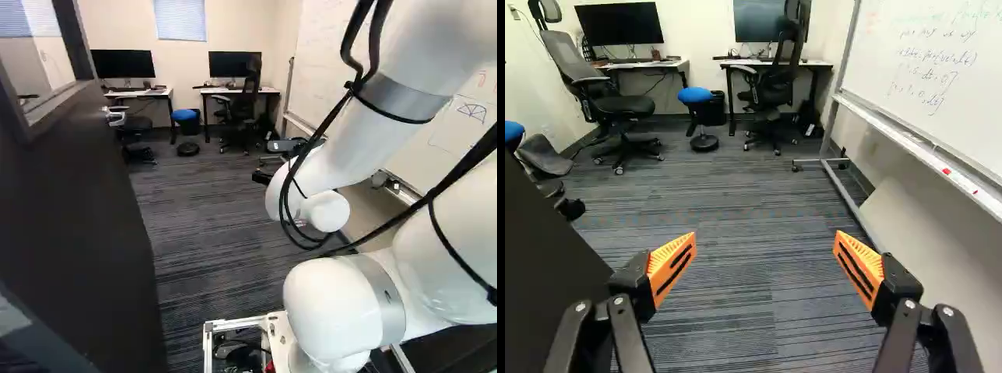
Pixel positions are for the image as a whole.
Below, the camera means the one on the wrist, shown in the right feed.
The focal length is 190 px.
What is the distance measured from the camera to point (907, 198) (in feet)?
3.165

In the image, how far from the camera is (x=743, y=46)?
2.284m

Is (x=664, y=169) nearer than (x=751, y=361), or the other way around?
(x=751, y=361)

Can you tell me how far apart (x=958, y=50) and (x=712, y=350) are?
1.437 meters

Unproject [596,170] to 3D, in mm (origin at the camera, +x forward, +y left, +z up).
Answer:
(1818, 1503, 157)

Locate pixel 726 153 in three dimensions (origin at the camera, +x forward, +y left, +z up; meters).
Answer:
(2.071, 0.293, 0.361)

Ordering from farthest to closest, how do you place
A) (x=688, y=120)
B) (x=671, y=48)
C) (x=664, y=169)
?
(x=688, y=120)
(x=671, y=48)
(x=664, y=169)

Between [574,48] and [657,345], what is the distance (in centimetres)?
229.7

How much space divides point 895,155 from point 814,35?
199.4cm

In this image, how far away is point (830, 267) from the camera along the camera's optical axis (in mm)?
1025

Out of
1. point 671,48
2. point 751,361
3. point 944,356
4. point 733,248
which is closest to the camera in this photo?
point 944,356

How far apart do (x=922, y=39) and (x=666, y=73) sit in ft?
8.764

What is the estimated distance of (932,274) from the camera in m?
0.782

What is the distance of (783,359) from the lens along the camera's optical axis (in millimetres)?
716

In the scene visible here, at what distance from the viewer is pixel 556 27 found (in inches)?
73.39

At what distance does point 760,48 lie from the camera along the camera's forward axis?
228.4 cm

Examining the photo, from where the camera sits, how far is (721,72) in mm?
2483

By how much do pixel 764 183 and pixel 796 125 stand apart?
59.37 inches

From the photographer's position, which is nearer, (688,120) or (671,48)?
(671,48)

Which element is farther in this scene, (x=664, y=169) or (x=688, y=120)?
(x=688, y=120)

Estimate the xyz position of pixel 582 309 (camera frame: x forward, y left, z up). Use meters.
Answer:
(0.099, 0.094, -0.068)

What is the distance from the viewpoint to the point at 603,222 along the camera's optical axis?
1.301 metres

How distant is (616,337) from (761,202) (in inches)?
54.08
